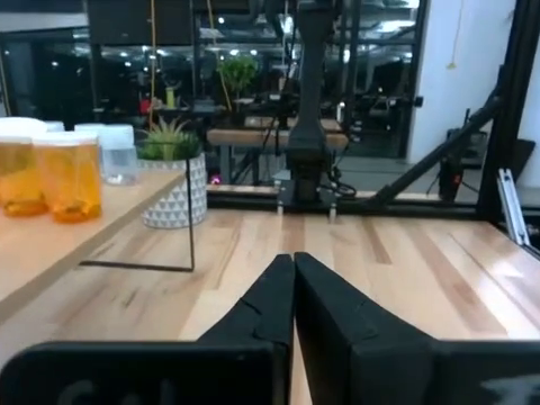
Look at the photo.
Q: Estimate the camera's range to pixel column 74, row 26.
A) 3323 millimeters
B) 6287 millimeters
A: A
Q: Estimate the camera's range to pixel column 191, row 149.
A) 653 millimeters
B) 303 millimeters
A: A
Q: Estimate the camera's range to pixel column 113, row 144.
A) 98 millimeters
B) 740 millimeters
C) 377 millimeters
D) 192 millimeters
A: C
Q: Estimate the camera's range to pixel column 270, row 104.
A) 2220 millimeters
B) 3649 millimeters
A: A
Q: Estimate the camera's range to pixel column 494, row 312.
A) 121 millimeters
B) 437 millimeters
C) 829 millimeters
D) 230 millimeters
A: B
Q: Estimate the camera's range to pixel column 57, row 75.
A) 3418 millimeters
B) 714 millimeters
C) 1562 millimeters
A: A
